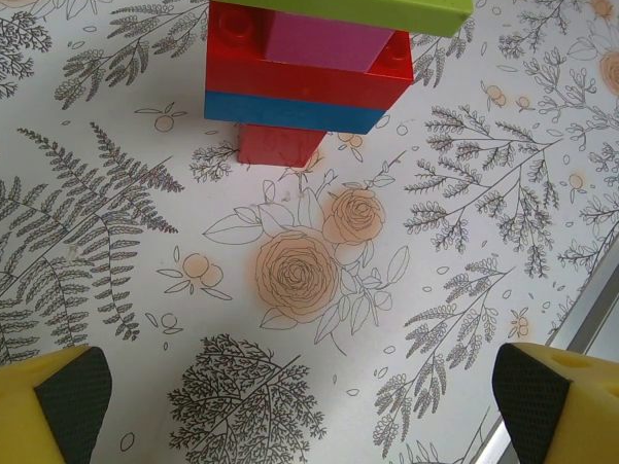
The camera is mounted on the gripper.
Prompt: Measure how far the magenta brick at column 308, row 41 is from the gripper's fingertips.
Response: 8.2 cm

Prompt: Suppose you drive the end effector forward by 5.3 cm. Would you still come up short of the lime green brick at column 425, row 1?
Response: no

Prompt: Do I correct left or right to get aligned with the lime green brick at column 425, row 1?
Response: right

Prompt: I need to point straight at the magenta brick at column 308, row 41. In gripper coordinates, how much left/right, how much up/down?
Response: right: 0.2 cm / up: 6.8 cm

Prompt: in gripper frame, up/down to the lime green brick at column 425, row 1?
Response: up: 7.7 cm

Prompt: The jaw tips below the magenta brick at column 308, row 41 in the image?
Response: yes

